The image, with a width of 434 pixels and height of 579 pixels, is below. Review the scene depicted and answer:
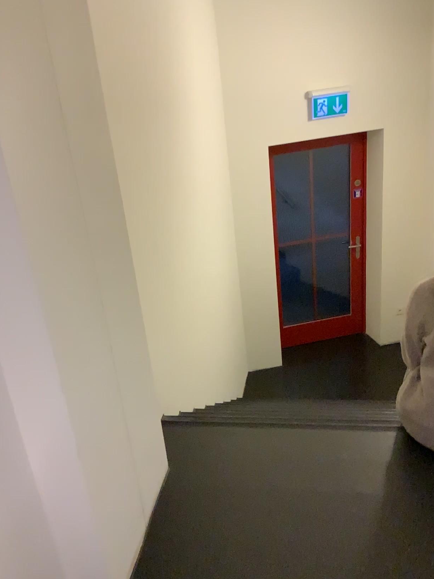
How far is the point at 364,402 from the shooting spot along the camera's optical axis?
234cm

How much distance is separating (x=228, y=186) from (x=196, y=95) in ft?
3.74

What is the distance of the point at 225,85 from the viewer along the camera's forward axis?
4.48 m

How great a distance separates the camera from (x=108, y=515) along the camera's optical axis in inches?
57.3

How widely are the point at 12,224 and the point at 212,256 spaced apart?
2912mm

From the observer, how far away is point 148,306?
244 cm

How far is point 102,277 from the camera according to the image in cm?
150

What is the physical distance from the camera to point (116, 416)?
1568 millimetres

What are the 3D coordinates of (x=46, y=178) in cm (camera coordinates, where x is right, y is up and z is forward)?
(-36, 23, 120)

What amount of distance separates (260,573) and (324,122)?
3.91 metres

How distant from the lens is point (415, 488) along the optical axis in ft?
6.00

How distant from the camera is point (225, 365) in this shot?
4176 millimetres

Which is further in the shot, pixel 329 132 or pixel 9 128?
pixel 329 132

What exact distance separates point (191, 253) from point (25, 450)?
2.09m

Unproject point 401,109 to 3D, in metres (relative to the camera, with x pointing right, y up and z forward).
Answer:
(1.52, 1.49, 4.73)

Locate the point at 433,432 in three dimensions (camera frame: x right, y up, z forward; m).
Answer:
(0.72, -0.47, 1.87)

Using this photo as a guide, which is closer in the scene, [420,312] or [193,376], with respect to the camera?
[420,312]

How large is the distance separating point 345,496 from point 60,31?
5.15 feet

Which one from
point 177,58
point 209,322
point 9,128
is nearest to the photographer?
point 9,128

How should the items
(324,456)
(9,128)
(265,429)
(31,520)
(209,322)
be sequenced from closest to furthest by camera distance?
1. (9,128)
2. (31,520)
3. (324,456)
4. (265,429)
5. (209,322)

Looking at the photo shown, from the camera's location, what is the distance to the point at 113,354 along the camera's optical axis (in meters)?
1.57

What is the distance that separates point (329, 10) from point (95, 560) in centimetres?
431

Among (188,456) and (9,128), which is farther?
(188,456)
